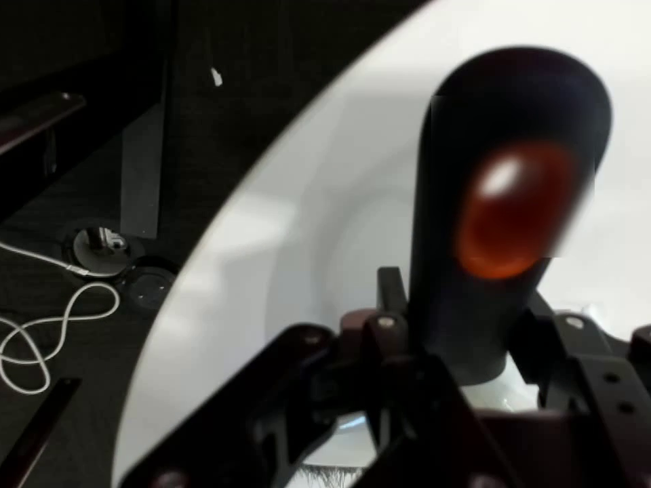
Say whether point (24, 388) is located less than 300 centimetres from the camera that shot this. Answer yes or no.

Yes.

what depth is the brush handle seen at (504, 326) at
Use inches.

Roughly 5.0 inches.

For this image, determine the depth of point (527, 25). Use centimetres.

Roughly 20.7 centimetres.

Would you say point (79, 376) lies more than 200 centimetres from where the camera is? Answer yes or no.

No.

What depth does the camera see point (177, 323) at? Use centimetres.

Roughly 26.9 centimetres.

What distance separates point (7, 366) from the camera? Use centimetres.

Roughly 121.3 centimetres.

